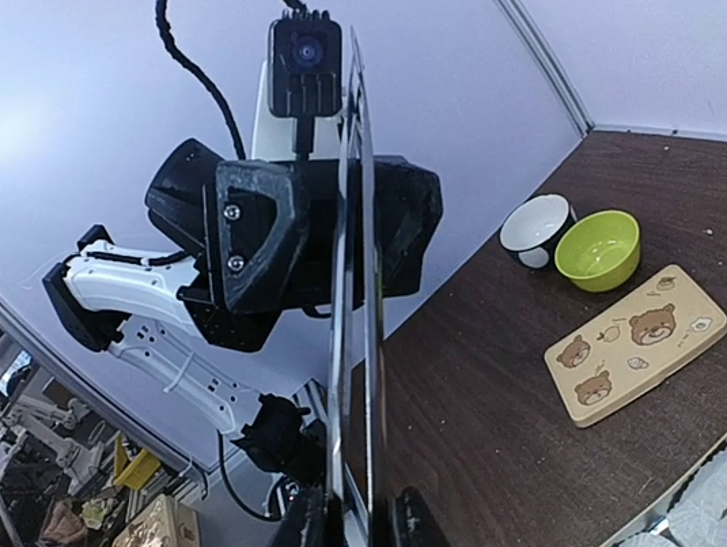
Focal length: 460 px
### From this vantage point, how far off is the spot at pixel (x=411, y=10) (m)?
0.684m

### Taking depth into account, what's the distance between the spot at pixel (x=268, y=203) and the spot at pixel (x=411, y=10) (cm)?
65.4cm

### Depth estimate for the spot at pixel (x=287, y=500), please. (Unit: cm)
61.6cm

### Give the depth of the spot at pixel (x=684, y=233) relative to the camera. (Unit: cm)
47.5cm

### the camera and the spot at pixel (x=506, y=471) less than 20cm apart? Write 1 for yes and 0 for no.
0

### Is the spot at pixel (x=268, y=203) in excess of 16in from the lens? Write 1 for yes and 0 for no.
0

